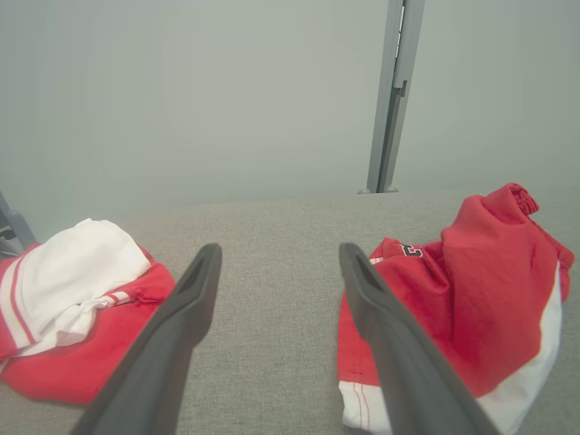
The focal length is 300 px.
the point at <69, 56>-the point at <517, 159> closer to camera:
The point at <69, 56>
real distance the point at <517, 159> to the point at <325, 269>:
763 millimetres
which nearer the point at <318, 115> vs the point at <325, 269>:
The point at <325, 269>
